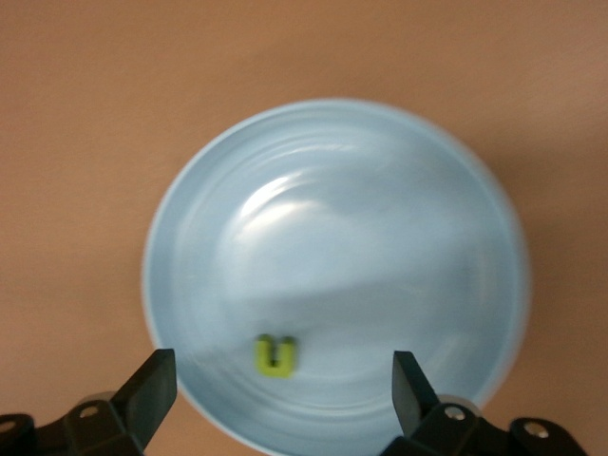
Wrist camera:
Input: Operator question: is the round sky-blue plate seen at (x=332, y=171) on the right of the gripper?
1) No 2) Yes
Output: 2
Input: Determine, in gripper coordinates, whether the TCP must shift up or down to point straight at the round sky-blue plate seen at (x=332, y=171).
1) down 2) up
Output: 2
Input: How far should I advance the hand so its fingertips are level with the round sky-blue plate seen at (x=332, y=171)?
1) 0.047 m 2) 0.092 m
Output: 1
